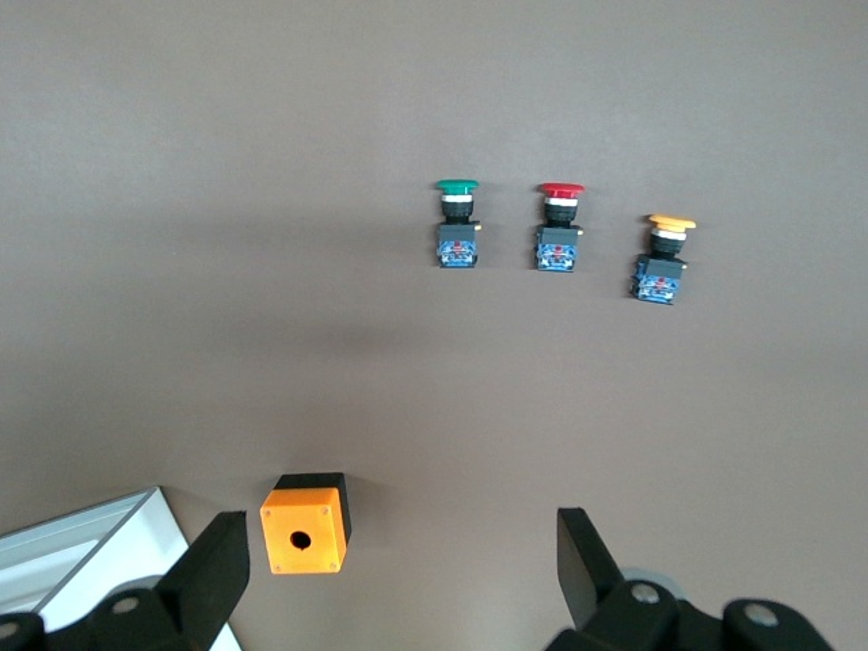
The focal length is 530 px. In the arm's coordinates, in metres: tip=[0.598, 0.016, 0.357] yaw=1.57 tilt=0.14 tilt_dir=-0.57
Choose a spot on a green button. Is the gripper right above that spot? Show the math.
Green button: pixel (459, 225)
Spot straight below the gripper: (450, 301)
Error right in the image ≈ 0.009 m
Error up in the image ≈ 0.075 m
Image right, in the arm's axes = (cos(yaw), sin(yaw)) = (cos(1.57), sin(1.57)) = (0.001, 1.000)
Image up, in the arm's axes = (-sin(yaw), cos(yaw)) = (-1.000, 0.001)
Move = error right × image right + error up × image up = 0.009 × (0.001, 1.000) + 0.075 × (-1.000, 0.001) = (-0.075, 0.009) m
Target = tip + move = (0.598, 0.016) + (-0.075, 0.009) = (0.523, 0.025) m
Length of the move = √((-0.075)² + 0.009²) = 0.076 m
Lined up (within 0.02 m)? 0.076 ≥ 0.02, so no
